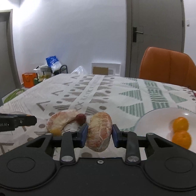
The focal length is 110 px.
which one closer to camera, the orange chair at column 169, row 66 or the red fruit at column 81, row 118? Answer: red fruit
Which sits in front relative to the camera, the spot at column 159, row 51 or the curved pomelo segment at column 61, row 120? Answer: curved pomelo segment at column 61, row 120
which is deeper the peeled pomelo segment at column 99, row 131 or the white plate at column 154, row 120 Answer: white plate
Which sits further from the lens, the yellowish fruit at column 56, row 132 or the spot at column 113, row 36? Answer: spot at column 113, row 36
